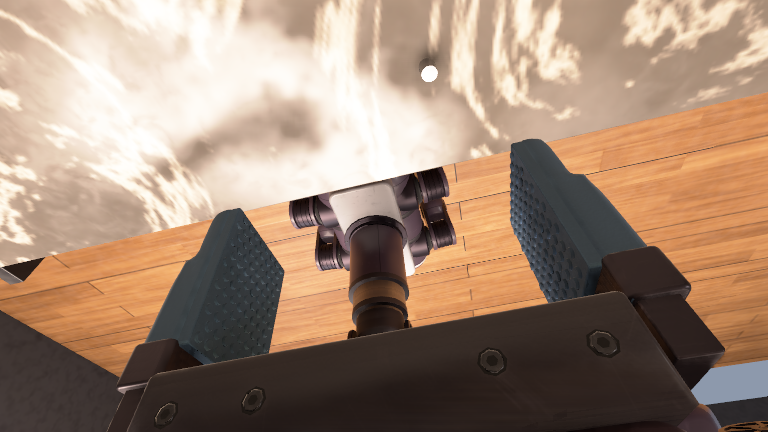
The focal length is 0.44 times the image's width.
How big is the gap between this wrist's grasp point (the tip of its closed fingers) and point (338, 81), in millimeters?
278

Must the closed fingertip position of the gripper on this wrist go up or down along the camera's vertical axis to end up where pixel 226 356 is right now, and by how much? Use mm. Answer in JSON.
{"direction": "down", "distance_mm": 40}

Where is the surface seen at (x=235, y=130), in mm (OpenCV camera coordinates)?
(-169, -97, 397)

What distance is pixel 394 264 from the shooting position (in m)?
0.931

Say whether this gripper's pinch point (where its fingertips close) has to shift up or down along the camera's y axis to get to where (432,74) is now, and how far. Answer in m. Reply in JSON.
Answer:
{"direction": "up", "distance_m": 0.140}

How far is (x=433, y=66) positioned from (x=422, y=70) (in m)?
0.011

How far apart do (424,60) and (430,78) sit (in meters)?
0.021

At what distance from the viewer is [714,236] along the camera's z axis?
209.6 cm

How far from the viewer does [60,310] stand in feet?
7.313

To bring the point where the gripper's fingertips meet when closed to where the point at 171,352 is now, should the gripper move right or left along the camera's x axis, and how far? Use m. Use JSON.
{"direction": "left", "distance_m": 0.051}

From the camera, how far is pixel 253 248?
0.127 meters

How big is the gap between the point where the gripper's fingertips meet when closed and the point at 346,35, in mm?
272

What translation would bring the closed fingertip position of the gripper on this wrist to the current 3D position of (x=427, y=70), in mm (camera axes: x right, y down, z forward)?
(43, -142, 211)

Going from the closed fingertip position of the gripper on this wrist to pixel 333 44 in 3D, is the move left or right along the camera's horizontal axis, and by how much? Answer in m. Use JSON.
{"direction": "left", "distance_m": 0.049}

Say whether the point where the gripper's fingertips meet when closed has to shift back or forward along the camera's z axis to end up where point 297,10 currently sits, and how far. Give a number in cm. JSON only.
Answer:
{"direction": "forward", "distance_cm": 19.0}

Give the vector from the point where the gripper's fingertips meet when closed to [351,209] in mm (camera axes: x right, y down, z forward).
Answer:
(-94, -19, 882)

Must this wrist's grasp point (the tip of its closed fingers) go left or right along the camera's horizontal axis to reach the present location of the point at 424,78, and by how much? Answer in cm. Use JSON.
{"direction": "right", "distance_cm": 4.1}

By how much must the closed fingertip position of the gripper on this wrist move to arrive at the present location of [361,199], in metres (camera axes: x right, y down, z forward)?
(-0.063, -0.047, 0.859)

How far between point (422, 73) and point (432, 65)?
0.012 meters

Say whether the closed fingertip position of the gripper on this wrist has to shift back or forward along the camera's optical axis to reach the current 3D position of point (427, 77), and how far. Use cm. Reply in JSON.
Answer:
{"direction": "forward", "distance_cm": 21.5}
